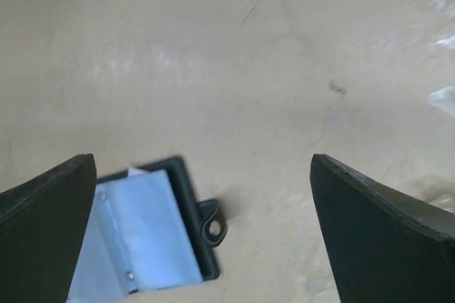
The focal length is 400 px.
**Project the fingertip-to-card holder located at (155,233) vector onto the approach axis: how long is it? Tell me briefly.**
Looks like 56 mm.

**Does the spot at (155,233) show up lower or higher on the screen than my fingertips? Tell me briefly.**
In the image, the spot at (155,233) appears lower than the fingertips.

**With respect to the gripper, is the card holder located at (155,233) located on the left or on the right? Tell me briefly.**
Looks like left.

